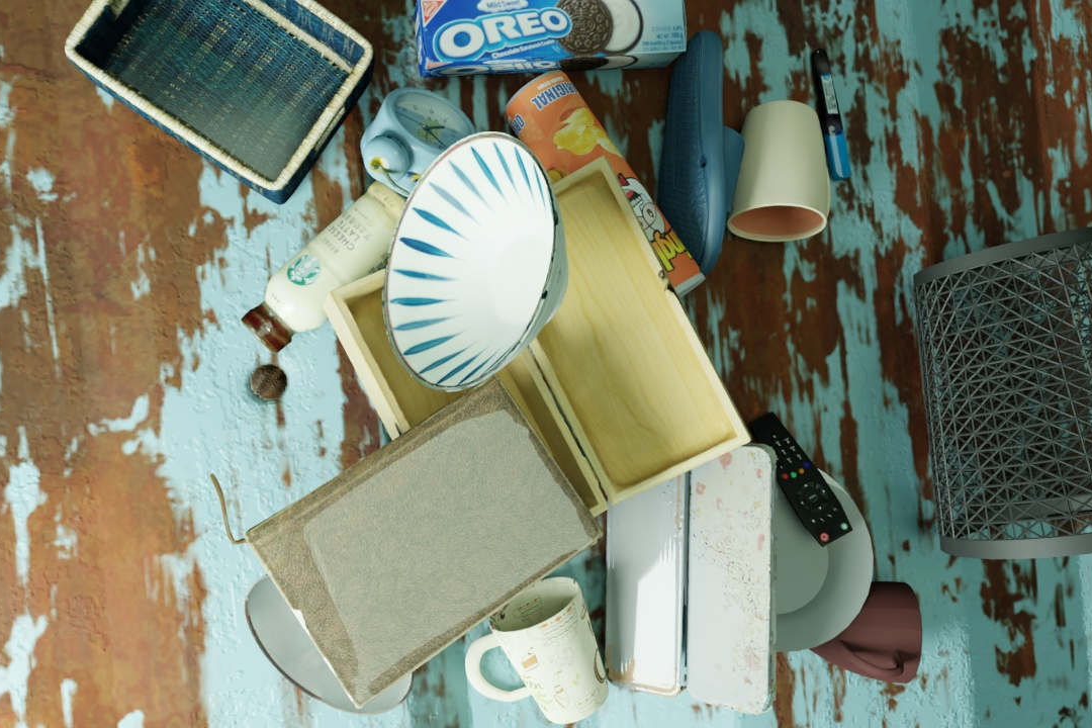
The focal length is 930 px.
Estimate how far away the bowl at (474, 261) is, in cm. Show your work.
Edge pixels: (472, 134), (470, 387)
Physical size across the line of sight: about 17.7 cm
Size in the image = sqrt((472 - 470)^2 + (387 - 134)^2) = 253 px
Depth = focal length * physical size / size in the image = 930 * 17.7 / 253 = 65.1 cm
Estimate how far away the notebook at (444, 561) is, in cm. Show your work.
Edge pixels: (300, 623), (551, 454)
Physical size across the line of sight: about 21.5 cm
Size in the image = sqrt((551 - 300)^2 + (623 - 454)^2) = 303 px
Depth = focal length * physical size / size in the image = 930 * 21.5 / 303 = 66.0 cm
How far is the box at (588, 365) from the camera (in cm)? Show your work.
Edge pixels: (388, 435), (675, 294)
Physical size across the line of sight: about 25.1 cm
Size in the image = sqrt((675 - 388)^2 + (435 - 294)^2) = 320 px
Depth = focal length * physical size / size in the image = 930 * 25.1 / 320 = 72.9 cm
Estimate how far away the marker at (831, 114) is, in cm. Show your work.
Edge pixels: (819, 49), (841, 180)
Physical size across the line of sight: about 12.4 cm
Size in the image = sqrt((841 - 819)^2 + (180 - 49)^2) = 133 px
Depth = focal length * physical size / size in the image = 930 * 12.4 / 133 = 86.7 cm
